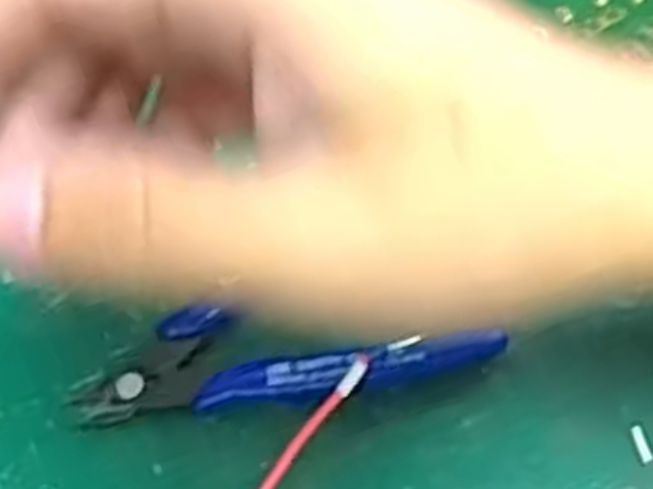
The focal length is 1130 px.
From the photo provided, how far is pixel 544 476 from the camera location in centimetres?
31.9

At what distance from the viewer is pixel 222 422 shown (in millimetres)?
338

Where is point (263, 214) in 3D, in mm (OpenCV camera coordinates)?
(-10, -5, 182)

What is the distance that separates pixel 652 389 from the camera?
33.2 cm

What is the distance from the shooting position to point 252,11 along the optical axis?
185 mm

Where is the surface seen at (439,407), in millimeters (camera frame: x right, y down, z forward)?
(33, 47, 333)

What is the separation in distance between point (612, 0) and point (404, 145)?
22.0 centimetres

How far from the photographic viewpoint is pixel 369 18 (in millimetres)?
181

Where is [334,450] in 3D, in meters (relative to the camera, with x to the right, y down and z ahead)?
(0.003, 0.059, 0.330)

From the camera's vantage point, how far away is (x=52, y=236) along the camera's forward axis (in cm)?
18.5

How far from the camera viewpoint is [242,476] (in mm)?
331

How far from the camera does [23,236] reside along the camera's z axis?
187 mm

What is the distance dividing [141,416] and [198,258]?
16.6 cm

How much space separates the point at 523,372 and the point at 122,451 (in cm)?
11.9

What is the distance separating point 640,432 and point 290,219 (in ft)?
0.593

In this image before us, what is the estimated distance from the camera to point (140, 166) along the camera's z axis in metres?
0.183
